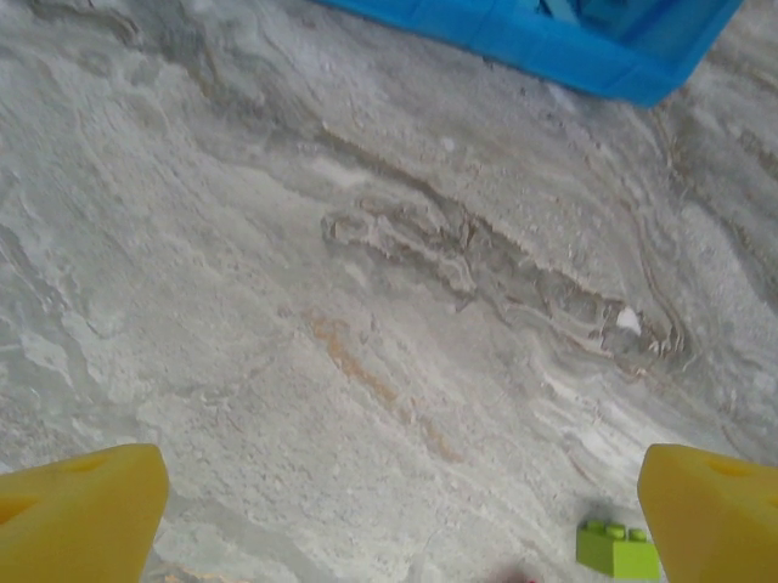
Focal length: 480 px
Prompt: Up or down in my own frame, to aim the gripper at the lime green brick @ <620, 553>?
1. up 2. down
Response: 2

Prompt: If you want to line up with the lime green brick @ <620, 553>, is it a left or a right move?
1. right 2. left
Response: 1

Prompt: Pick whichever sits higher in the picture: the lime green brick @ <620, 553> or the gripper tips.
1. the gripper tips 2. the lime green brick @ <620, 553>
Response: 1

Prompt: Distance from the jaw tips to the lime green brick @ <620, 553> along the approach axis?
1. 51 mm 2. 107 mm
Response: 2

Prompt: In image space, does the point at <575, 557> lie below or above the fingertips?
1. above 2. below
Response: 2

